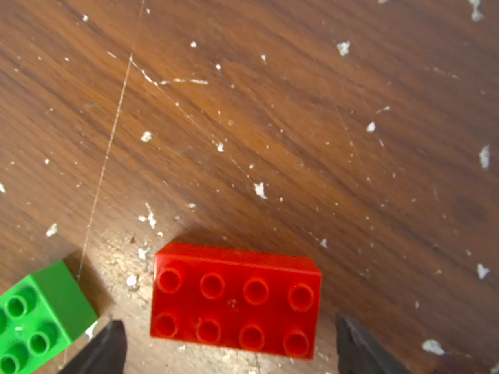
Seen from the camera, does reaching the green four-stud brick seen at [35, 322] from its left put the hand between the red eight-stud brick seen at [235, 301] and the green four-stud brick seen at [35, 322]?

no

In image terms, which way, right or left, should the gripper shift to go from the red eight-stud brick seen at [235, 301] over to the green four-stud brick seen at [35, 322]?

left

